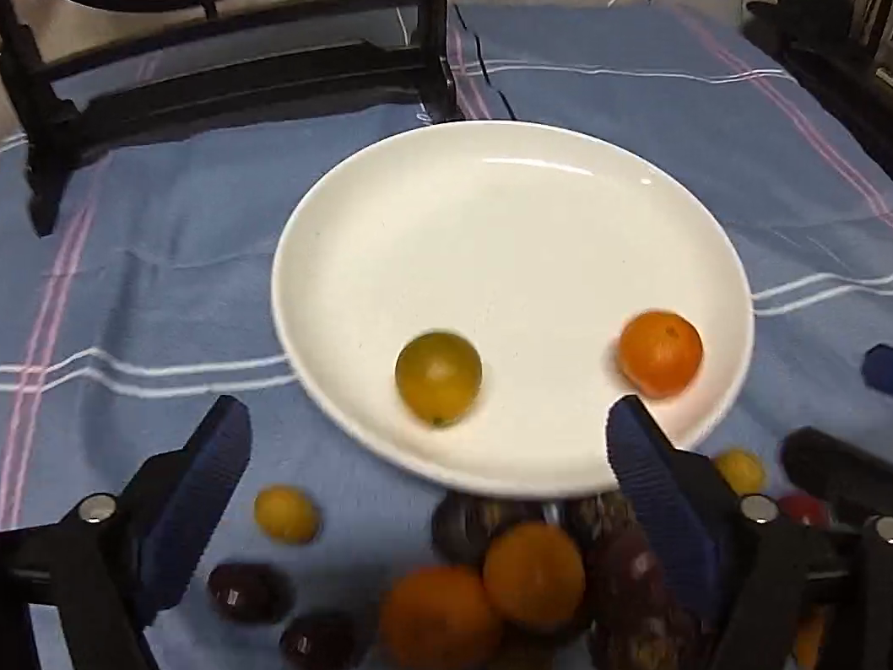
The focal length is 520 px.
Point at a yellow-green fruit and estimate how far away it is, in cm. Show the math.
Location: (437, 376)
Edge pixels: (438, 331), (438, 427)
Size in the image = 427 - 331 = 96 px
True size ≈ 4.1 cm
Depth = focal length × true size / size in the image = 520 × 4.1 / 96 = 22.2 cm
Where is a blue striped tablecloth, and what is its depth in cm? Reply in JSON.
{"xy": [771, 134], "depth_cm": 41.0}
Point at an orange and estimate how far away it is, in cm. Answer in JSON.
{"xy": [659, 351], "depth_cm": 21.5}
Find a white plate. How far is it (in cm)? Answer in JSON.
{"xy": [517, 185], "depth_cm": 33.7}
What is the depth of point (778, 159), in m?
0.39
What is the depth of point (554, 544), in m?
0.15
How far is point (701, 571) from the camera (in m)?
0.06
